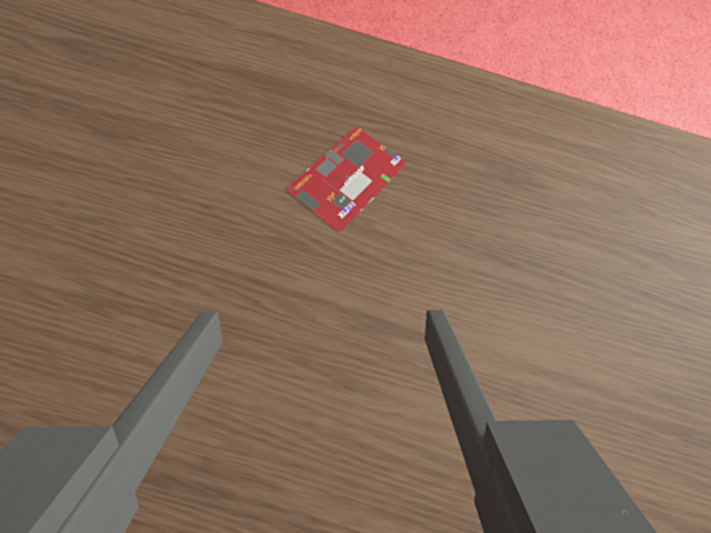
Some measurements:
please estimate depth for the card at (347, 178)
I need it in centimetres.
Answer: About 28.9 centimetres.
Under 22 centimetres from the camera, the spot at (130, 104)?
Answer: nope
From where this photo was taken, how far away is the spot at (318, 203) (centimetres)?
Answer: Somewhere near 27.8 centimetres.
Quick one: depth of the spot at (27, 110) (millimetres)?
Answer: It's roughly 280 millimetres from the lens.
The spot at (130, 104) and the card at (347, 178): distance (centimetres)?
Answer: Roughly 18.2 centimetres in a straight line.
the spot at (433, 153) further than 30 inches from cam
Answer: nope
